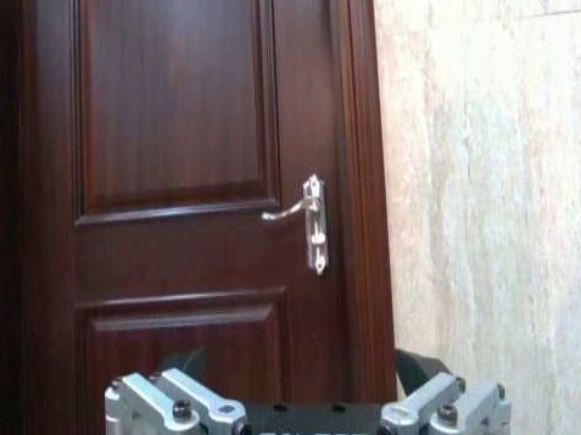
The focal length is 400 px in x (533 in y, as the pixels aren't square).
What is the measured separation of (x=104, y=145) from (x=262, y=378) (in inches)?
19.31

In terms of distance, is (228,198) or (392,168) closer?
(392,168)

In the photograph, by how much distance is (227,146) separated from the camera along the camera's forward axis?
82.0 cm

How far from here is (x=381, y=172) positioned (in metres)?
0.688

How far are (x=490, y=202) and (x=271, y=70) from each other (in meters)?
0.459

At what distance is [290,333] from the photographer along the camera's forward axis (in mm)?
782

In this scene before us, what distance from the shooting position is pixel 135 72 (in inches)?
33.16

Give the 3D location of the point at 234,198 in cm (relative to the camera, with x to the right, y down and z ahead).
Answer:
(-11.3, -2.9, 81.0)

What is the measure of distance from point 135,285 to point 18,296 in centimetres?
24.3

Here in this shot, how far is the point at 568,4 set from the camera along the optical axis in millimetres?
714

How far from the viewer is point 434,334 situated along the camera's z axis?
0.674 metres

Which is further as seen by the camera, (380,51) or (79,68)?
(79,68)

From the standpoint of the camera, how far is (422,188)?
0.697 metres

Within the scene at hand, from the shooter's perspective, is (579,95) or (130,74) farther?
(130,74)

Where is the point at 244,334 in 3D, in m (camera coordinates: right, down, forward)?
(-0.091, 0.175, 0.787)

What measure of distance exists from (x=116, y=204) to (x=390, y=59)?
583 mm

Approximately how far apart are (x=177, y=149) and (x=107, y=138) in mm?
152

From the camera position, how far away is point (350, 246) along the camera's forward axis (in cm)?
70.3

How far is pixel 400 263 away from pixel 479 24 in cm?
35.1

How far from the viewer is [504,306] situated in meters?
0.671

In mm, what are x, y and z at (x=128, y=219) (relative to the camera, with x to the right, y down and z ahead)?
(-334, 4, 815)
